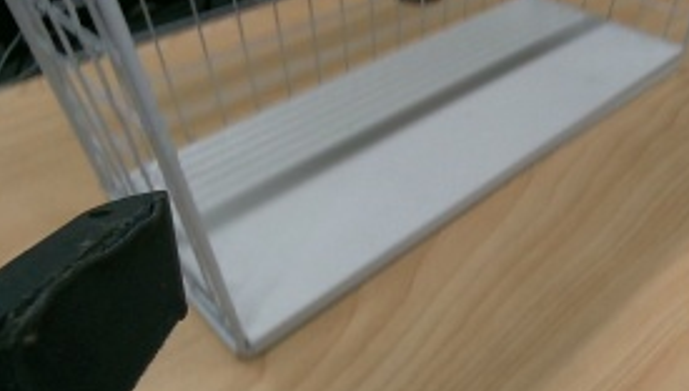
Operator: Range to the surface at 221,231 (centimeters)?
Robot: I'd estimate 30 centimeters.
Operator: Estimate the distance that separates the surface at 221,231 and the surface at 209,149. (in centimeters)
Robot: 8 centimeters or so.
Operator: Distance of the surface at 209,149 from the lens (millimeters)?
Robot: It's roughly 356 millimeters from the lens.
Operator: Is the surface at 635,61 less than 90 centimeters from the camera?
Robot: Yes
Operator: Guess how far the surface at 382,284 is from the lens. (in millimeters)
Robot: It's roughly 272 millimeters from the lens.
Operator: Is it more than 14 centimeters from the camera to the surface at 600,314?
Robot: Yes
